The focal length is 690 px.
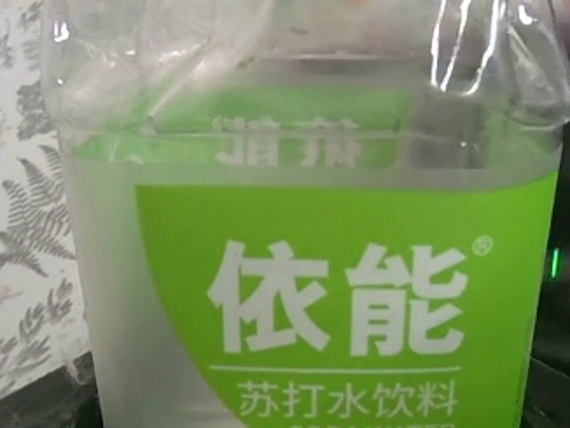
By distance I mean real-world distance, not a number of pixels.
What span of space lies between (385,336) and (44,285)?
1.426ft

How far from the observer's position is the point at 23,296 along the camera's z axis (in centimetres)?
46.3

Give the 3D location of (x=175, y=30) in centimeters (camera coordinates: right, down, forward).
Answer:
(-1.1, -1.8, 6.9)

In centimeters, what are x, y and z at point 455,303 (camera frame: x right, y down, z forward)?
(1.7, 0.9, 6.9)

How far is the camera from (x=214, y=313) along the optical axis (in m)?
0.07

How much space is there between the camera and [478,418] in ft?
0.25

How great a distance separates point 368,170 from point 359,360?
20 millimetres

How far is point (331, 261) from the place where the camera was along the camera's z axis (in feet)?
0.22

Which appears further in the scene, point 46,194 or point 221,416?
point 46,194

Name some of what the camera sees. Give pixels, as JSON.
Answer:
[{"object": "slim clear bottle", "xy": [313, 283]}]

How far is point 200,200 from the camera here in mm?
66

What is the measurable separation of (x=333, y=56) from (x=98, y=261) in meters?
0.03

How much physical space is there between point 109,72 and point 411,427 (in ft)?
0.16

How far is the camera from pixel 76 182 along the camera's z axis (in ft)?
0.24

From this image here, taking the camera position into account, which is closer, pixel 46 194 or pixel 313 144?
pixel 313 144

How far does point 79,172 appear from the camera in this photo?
0.07m

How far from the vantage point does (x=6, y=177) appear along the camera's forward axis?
52.0 centimetres
